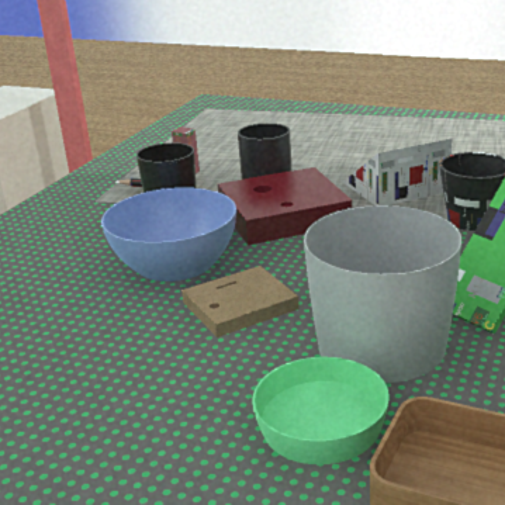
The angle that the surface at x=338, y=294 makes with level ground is 87 deg.
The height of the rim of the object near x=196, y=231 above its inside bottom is 2.0 in.
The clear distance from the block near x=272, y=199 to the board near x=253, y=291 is 2.9 in.
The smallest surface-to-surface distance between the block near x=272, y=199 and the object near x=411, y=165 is 1.5 in.
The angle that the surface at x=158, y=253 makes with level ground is 77 deg.
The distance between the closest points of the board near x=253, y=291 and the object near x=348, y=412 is 3.9 in.
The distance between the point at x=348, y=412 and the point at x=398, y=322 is 3.0 in.
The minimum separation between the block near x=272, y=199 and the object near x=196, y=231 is 0.7 in.
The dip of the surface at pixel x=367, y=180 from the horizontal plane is 90 deg.
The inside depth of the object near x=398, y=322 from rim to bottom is 3.8 in.
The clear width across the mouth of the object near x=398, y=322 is 4.7 in.
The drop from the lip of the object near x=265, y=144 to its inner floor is 2.7 in.
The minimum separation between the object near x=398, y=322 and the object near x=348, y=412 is 0.3 in.
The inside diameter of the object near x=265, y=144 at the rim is 2.3 in.
